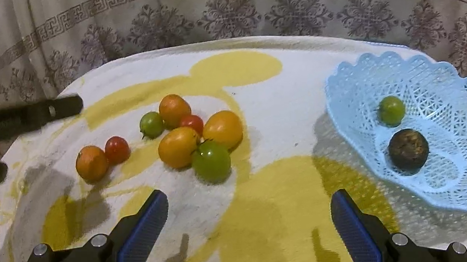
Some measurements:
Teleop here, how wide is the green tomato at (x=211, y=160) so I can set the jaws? about 1.3 inches
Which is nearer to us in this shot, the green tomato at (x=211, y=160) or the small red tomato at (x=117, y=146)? the green tomato
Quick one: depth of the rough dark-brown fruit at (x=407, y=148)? about 6.2 inches
